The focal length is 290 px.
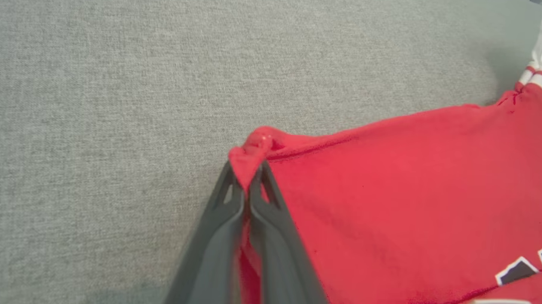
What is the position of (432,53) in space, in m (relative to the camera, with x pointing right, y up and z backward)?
(0.137, 0.085, -0.257)

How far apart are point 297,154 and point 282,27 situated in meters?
0.105

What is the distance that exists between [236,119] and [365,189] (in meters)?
0.083

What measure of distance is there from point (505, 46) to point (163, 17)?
1.132ft

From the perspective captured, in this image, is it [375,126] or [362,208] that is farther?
[375,126]

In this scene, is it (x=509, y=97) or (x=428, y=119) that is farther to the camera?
(x=509, y=97)

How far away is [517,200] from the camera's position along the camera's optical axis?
20.9 centimetres

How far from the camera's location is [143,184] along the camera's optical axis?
0.432 ft

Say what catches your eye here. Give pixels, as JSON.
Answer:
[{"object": "bunched red cloth", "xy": [256, 146]}]

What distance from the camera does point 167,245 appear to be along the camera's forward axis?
0.126 m

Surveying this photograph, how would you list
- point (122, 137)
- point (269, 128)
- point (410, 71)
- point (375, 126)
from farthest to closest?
point (410, 71) > point (375, 126) > point (269, 128) > point (122, 137)

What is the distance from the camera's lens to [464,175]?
201mm

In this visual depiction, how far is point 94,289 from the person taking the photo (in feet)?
0.359

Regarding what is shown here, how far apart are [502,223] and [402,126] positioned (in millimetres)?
87

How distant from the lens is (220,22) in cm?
19.2

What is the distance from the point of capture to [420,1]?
1.009 feet

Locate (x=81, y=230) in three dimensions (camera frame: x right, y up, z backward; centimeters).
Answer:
(-8.1, -3.4, -11.5)

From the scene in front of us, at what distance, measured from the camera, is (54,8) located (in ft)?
0.504
